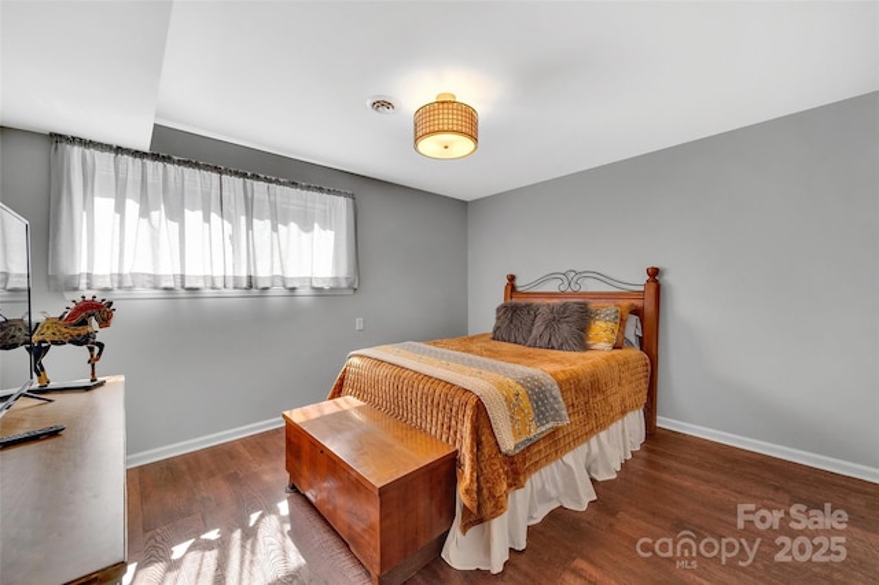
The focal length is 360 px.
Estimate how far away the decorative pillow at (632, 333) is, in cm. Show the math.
Opposite edges: (634, 314), (632, 347)
Real span ≈ 26.6 cm
Span in the image = √((634 − 632)² + (347 − 314)²) = 33 px
Distance = focal length × real span / span in the image = 360 × 26.6 / 33 = 290.2 cm
